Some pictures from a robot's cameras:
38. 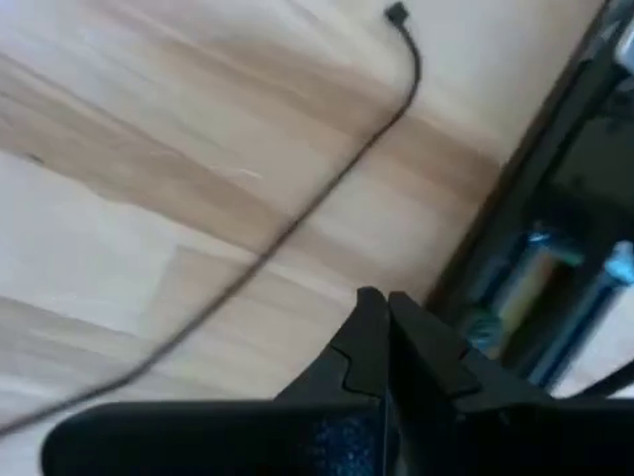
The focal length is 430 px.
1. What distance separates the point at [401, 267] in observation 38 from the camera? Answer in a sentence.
Its depth is about 17.8 centimeters.
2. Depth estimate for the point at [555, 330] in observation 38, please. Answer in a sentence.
Its depth is about 18.1 centimeters.
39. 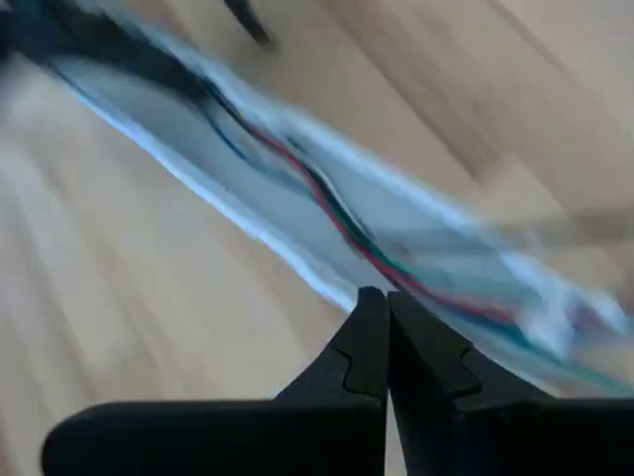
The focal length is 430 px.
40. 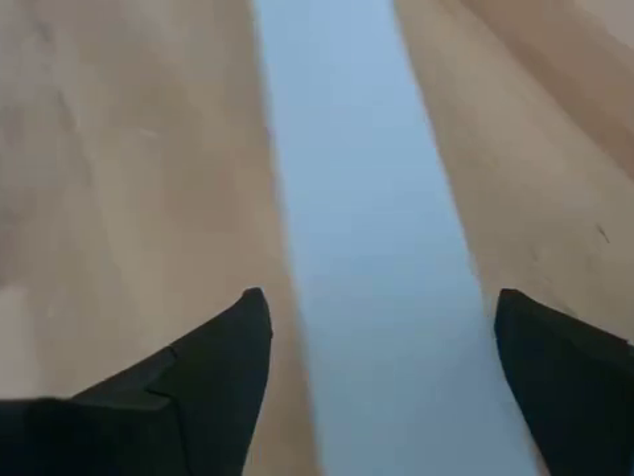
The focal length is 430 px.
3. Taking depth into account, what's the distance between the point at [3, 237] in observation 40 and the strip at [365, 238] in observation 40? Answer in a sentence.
I get 13.3 centimeters.
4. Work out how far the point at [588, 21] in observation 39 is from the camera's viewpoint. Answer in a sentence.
The camera is 16.5 centimeters from the point at [588, 21] in observation 39.
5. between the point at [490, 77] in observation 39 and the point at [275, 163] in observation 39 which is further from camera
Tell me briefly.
the point at [275, 163] in observation 39
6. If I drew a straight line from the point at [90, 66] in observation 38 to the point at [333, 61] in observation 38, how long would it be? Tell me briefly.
Roughly 7.5 centimeters.
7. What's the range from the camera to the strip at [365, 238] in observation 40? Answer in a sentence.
Its depth is about 12.8 centimeters.
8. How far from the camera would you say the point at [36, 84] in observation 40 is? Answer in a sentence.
I'd say 18.6 centimeters.
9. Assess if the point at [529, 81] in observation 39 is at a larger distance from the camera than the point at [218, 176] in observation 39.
No
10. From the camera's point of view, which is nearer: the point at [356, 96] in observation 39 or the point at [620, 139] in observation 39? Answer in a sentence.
The closer one is the point at [620, 139] in observation 39.
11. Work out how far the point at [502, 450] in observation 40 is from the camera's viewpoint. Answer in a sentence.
It's roughly 10.2 centimeters from the lens.
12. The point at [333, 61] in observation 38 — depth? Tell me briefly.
Roughly 14.6 centimeters from the viewpoint.
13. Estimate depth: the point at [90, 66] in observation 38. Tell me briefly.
Depth: 13.2 centimeters.
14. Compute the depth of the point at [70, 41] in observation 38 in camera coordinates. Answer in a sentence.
I'd estimate 12.9 centimeters.
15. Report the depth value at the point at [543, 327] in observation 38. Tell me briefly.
Approximately 18.1 centimeters.
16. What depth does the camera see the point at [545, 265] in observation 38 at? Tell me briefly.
17.5 centimeters, roughly.
